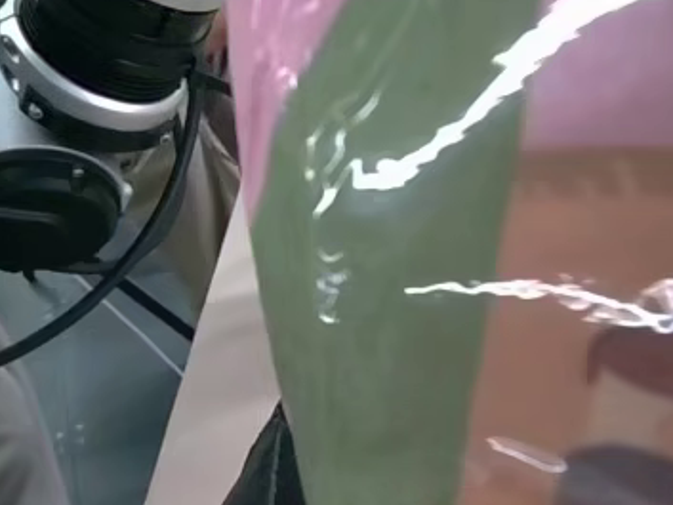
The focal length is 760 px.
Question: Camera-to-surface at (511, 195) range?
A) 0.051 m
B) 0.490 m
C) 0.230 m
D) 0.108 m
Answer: A) 0.051 m

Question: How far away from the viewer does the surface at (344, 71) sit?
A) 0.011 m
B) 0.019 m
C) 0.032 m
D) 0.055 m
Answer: D) 0.055 m

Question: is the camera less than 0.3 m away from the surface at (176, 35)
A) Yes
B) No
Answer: A) Yes

